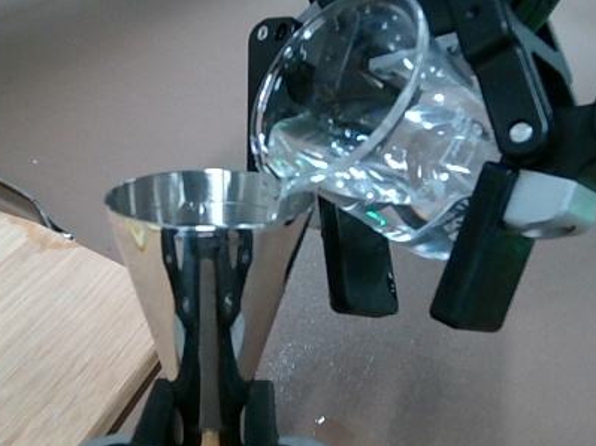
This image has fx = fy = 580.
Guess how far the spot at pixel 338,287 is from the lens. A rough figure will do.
0.21 m

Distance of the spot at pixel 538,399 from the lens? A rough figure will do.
0.28 m

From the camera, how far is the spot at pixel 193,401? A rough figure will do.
0.13 m

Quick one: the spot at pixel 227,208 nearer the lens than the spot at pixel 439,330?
yes

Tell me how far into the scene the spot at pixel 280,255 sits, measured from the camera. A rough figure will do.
0.11 m

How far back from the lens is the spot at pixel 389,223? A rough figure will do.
0.17 m

